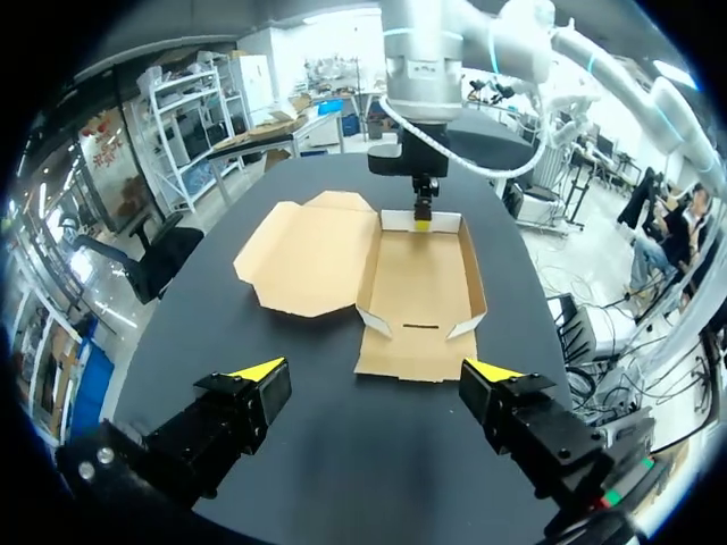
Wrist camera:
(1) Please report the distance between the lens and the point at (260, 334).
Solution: 11.7 inches.
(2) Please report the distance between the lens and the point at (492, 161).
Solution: 41.1 inches.
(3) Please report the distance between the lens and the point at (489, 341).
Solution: 10.8 inches.
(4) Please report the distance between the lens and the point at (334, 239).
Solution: 13.4 inches.
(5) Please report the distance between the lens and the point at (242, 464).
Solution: 7.0 inches.
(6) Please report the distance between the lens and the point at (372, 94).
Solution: 120.9 inches.
